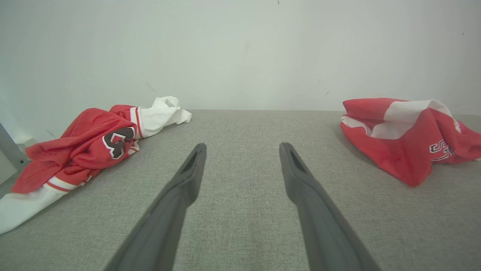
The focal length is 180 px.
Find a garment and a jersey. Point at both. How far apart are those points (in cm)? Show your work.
Garment: pixel (409, 135), depth: about 22.6 cm
Jersey: pixel (86, 146), depth: about 24.4 cm
Offset in the image plane: about 43.4 cm
Depth offset = 24.4 - 22.6 = 1.8 cm
Total distance = sqrt(offset in the image plane^2 + depth offset^2) = sqrt(43.4^2 + 1.8^2) = 43.4 cm
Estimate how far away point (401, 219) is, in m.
0.192
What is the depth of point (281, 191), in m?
0.224
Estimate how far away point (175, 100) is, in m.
0.378
